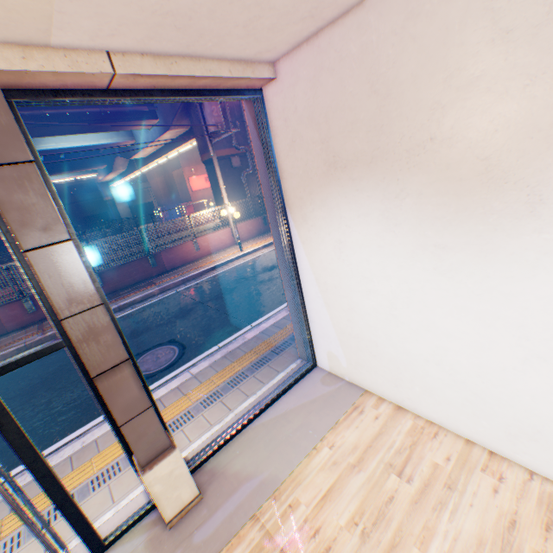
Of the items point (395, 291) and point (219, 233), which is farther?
point (219, 233)

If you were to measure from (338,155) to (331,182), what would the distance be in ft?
0.99

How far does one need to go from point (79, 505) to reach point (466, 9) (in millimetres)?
5213

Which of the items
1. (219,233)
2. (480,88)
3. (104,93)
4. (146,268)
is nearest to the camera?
(480,88)

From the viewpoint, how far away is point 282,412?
4078 mm

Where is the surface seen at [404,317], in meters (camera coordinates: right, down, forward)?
(1.47, 0.47, 3.16)

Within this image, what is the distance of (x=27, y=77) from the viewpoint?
1963 millimetres

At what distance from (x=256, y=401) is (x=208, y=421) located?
0.77 metres

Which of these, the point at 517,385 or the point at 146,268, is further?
the point at 146,268

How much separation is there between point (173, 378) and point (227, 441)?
8.02ft

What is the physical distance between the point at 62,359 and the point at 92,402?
296cm

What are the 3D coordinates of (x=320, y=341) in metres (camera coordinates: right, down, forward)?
(0.72, 1.07, 4.54)

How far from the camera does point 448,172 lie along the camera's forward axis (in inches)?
91.0

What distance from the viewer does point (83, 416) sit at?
528 centimetres

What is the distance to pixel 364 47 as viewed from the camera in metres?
2.42

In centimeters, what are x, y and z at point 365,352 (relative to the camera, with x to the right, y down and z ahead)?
(124, 105, 385)

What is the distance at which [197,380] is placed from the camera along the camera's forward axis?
519 cm

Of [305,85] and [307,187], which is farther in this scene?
[307,187]

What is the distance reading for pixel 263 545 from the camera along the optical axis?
266 cm

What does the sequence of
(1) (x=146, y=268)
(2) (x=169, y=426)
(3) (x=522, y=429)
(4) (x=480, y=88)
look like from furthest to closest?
(1) (x=146, y=268) > (2) (x=169, y=426) > (3) (x=522, y=429) > (4) (x=480, y=88)

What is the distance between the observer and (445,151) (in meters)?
2.27

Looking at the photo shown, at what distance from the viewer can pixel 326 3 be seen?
7.20 ft

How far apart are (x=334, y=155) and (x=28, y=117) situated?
1771 cm
